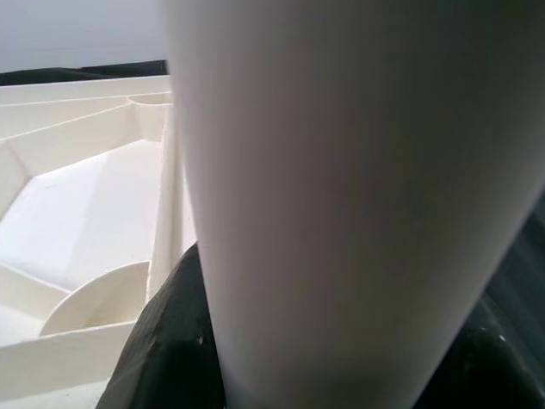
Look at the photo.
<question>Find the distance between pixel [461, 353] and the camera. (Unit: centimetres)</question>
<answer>6.1 centimetres</answer>
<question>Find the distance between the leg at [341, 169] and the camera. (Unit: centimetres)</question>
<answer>4.8 centimetres</answer>
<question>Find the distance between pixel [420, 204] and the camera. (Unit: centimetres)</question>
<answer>5.0 centimetres</answer>
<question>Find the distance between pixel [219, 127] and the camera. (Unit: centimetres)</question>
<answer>5.4 centimetres</answer>
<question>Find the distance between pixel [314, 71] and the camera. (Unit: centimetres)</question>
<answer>4.4 centimetres</answer>
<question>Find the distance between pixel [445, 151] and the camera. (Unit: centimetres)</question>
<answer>4.7 centimetres</answer>
